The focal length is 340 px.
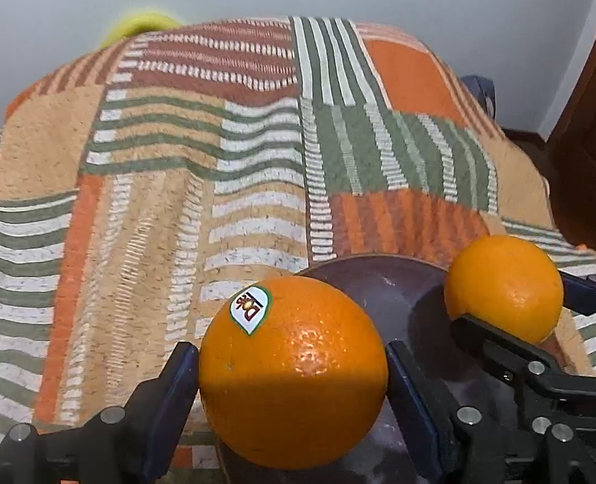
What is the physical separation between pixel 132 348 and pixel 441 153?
31.1cm

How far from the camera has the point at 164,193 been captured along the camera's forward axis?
0.778 ft

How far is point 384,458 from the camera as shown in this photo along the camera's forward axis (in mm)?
151

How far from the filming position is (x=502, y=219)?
322mm

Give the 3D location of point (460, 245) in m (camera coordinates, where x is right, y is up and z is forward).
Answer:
(0.144, -0.002, 0.279)

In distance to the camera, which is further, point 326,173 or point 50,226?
point 326,173

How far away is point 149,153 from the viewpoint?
0.252 metres

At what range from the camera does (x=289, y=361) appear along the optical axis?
89mm

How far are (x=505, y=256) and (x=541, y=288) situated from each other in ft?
0.078

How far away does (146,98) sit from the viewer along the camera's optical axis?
10.81 inches

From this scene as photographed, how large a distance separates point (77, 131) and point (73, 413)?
23.6 cm

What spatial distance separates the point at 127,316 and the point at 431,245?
236 mm

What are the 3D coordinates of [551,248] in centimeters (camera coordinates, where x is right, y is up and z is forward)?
(27.3, -0.3, 29.4)

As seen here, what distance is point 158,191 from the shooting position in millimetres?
237

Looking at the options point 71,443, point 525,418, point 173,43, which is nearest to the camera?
point 71,443

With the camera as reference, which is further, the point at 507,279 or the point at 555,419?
the point at 507,279

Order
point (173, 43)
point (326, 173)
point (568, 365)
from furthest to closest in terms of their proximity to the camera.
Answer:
point (173, 43)
point (326, 173)
point (568, 365)

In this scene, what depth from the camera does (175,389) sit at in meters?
0.084

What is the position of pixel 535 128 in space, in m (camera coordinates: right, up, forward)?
(1.470, 0.728, 1.666)

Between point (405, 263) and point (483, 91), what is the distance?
125.6 centimetres

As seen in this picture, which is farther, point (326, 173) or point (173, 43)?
point (173, 43)

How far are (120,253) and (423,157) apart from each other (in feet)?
0.888

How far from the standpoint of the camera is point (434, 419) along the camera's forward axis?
0.232 feet
